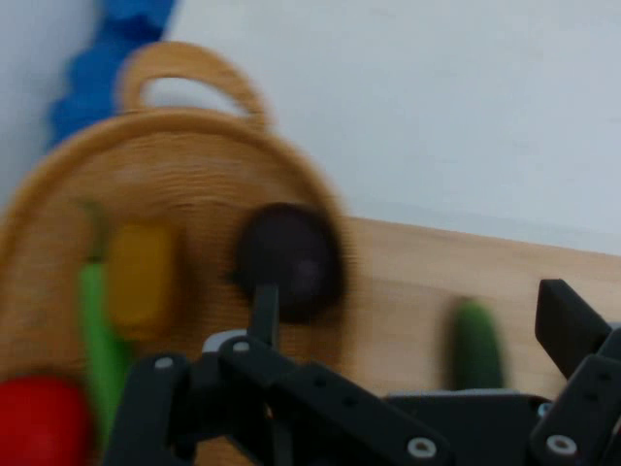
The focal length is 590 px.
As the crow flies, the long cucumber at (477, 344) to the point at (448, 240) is 8.8 centimeters.
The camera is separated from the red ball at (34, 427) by 39.7 centimeters.
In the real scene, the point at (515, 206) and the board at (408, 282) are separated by 10.4 centimeters, point to point.
